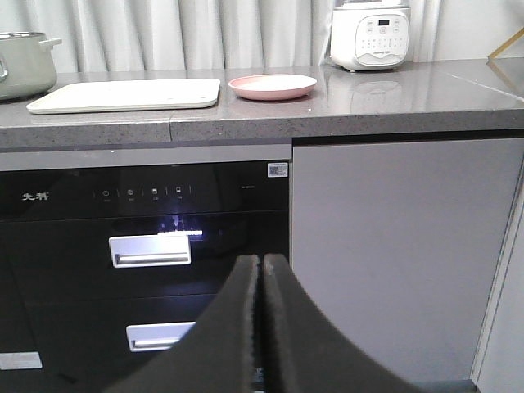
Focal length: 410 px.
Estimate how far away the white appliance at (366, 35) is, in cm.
116.0
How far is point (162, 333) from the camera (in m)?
0.961
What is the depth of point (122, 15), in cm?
125.3
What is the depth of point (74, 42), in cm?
130.3
